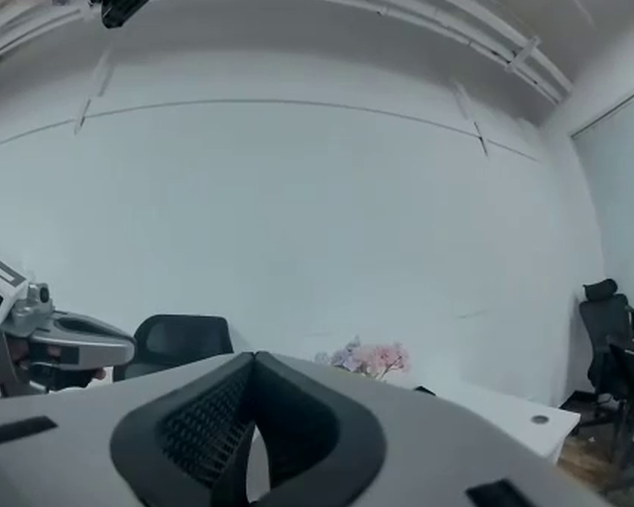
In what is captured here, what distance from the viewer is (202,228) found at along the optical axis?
780 mm

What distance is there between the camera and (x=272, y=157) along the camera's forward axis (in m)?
0.91

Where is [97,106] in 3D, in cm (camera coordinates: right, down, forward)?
(-111.5, -81.1, 69.8)

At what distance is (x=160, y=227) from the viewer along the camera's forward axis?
2.403ft

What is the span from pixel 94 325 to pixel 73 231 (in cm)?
91.8

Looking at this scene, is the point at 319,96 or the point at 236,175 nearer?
the point at 236,175

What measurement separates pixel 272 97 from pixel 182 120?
457 millimetres

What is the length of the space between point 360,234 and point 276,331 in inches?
20.31

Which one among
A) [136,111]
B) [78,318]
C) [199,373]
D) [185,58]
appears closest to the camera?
[199,373]

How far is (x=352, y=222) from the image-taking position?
964 mm

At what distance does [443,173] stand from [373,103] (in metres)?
0.54

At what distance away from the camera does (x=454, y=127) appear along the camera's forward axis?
51.61 inches

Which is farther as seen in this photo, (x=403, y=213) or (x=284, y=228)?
(x=403, y=213)

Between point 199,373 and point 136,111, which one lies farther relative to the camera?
point 136,111

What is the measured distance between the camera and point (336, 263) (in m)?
0.91

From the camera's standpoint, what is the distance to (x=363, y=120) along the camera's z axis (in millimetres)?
1097

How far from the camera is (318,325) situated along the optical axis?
2.796ft

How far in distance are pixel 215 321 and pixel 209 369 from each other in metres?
0.69

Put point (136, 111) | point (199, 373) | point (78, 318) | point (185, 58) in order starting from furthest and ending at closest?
point (185, 58)
point (136, 111)
point (78, 318)
point (199, 373)

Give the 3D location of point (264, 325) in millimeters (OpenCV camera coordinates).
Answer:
(-184, 269, 794)

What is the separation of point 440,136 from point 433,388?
1.34m

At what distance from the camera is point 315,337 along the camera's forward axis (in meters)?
0.84

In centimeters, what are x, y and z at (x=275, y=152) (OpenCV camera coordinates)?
(-16.8, -44.1, 92.1)
